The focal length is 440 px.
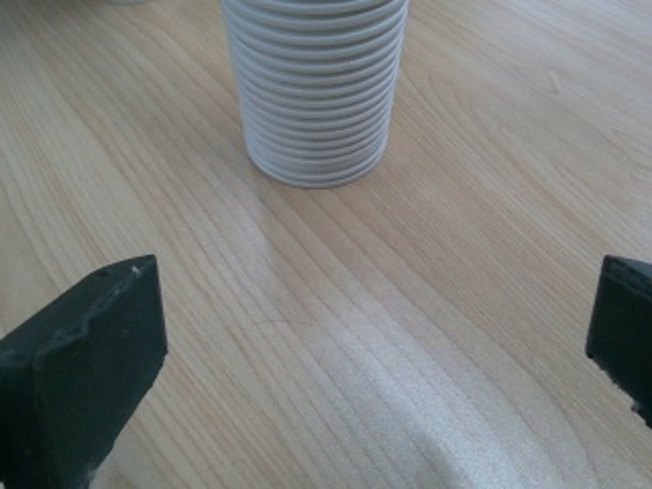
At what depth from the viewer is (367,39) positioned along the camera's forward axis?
156 millimetres

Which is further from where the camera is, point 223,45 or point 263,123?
point 223,45

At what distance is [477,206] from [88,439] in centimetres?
18.2

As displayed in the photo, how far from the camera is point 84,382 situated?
0.214 ft

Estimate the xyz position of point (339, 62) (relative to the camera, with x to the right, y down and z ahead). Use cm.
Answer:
(0.5, -6.6, 15.9)

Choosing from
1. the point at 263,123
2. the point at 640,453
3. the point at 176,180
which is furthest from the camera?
the point at 176,180

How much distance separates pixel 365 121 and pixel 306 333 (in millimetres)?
92

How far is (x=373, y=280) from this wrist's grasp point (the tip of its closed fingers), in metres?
0.074

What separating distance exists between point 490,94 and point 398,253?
0.126m

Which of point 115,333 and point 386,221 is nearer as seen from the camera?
point 115,333

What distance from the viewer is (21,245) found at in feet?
0.638

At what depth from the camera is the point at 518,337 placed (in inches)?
6.72

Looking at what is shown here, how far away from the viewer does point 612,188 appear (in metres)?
0.214

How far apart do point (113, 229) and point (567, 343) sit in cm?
19.7

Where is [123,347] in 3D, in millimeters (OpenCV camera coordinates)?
(-34, 17, 74)

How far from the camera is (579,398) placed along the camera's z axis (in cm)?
15.8

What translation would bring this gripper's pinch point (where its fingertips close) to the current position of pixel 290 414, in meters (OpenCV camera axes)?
(-0.024, 0.053, 0.043)

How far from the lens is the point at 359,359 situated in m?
0.166

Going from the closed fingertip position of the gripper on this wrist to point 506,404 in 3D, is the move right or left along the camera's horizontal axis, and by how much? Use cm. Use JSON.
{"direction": "right", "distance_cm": 5.3}

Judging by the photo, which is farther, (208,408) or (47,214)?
(47,214)

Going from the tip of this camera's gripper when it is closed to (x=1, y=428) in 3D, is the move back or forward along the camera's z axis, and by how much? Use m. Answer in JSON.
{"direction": "back", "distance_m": 0.055}

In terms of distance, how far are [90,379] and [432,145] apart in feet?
0.657

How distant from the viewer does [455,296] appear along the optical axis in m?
0.181

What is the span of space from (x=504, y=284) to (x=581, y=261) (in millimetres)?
39

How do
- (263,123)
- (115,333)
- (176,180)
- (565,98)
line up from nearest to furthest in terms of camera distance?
(115,333), (263,123), (176,180), (565,98)

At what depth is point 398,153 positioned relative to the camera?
0.226m

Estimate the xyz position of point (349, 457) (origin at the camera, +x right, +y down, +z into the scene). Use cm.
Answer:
(0.8, 7.1, 14.7)
